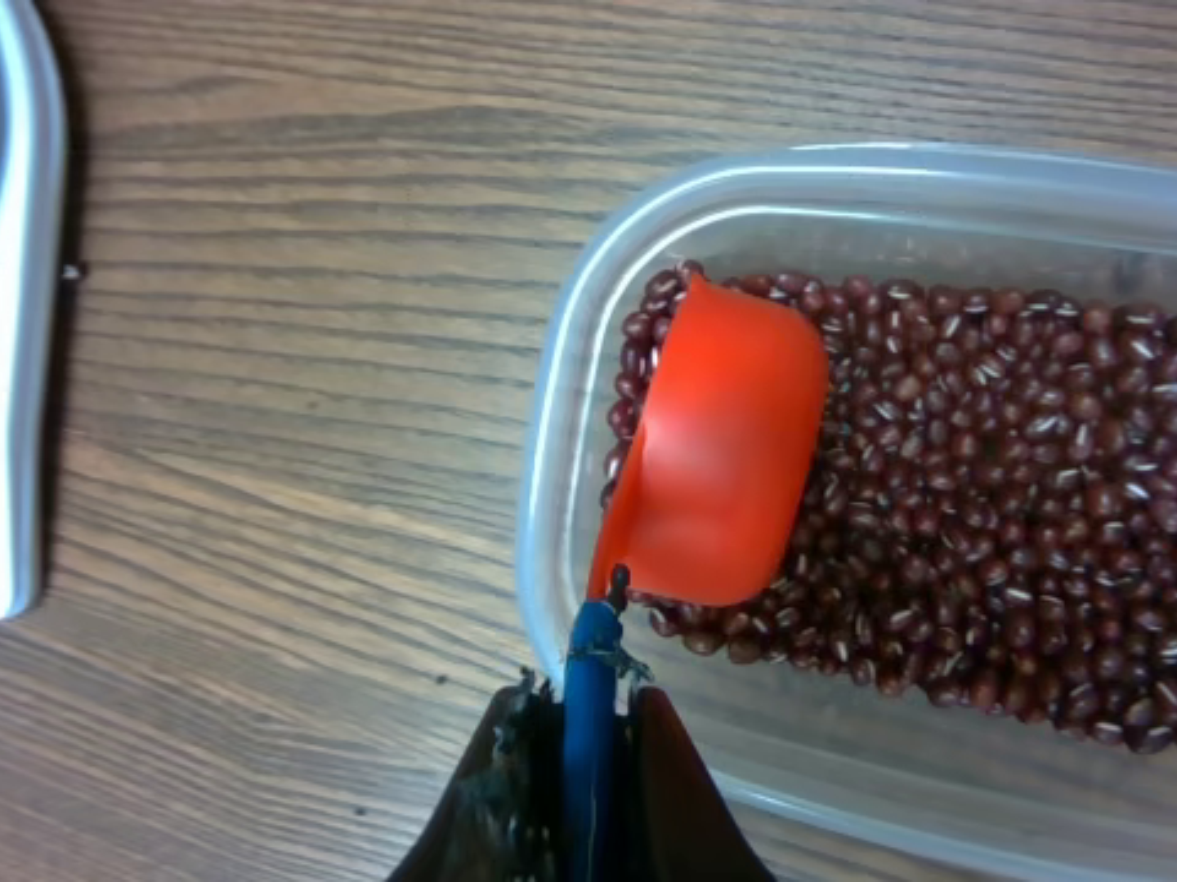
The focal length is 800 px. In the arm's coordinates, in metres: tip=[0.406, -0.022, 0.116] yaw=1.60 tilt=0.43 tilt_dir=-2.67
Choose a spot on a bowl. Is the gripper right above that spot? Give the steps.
Bowl: at (952, 785)
Where the gripper would land: (605, 729)
Gap right in the image: about 0.066 m
Gap up in the image: about -0.059 m
Image right, in the arm's axes = (cos(yaw), sin(yaw)) = (cos(1.60), sin(1.60)) = (-0.029, 1.000)
Image up, in the arm's axes = (-sin(yaw), cos(yaw)) = (-1.000, -0.029)
Move = gap right * image right + gap up * image up = 0.066 * (-0.029, 1.000) + (-0.059) * (-1.000, -0.029) = (0.057, 0.068) m
Goal = tip + move = (0.406, -0.022) + (0.057, 0.068) = (0.463, 0.046) m
Length of the move = sqrt(0.057^2 + 0.068^2) = 0.089 m
Lined up (within 0.02 m)? 0.089 >= 0.02, so no
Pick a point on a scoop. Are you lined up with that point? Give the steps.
Scoop: at (714, 474)
Where the gripper would land: (605, 729)
Gap right in the image: about 0.009 m
Gap up in the image: about 0.026 m
Image right, in the arm's axes = (cos(yaw), sin(yaw)) = (cos(1.60), sin(1.60)) = (-0.029, 1.000)
Image up, in the arm's axes = (-sin(yaw), cos(yaw)) = (-1.000, -0.029)
Move = gap right * image right + gap up * image up = 0.009 * (-0.029, 1.000) + 0.026 * (-1.000, -0.029) = (-0.026, 0.008) m
Goal = tip + move = (0.406, -0.022) + (-0.026, 0.008) = (0.380, -0.014) m
Length of the move = sqrt((-0.026)^2 + 0.008^2) = 0.027 m
Lined up (within 0.02 m)? 0.027 >= 0.02, so no
